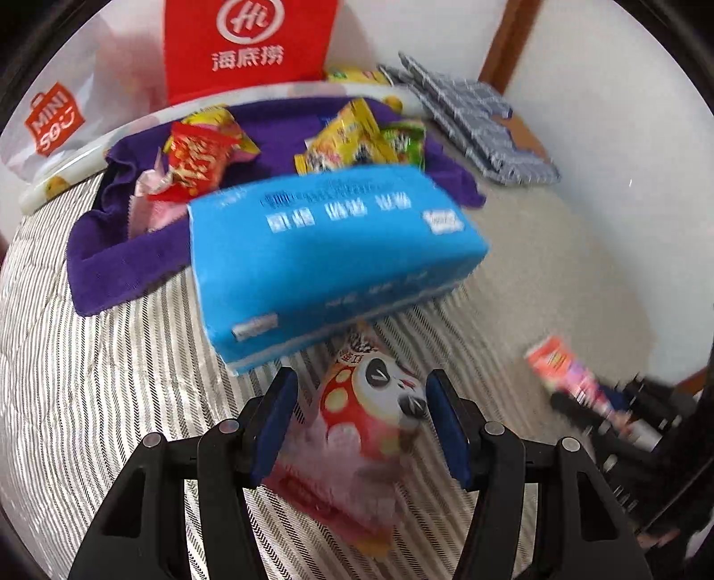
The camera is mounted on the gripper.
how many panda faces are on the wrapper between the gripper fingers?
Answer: one
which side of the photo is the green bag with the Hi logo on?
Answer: the Hi bag is red, not green; it's top left of center
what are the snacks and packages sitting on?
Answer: a striped cloth
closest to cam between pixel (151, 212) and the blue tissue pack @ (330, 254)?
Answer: The blue tissue pack @ (330, 254).
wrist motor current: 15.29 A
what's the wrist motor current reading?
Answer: The wrist motor current reads 15.29 A.
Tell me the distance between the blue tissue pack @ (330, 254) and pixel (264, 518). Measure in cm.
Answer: About 13.4 cm.
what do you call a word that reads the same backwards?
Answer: a palindrome
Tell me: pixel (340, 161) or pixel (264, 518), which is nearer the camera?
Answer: Pixel (264, 518).
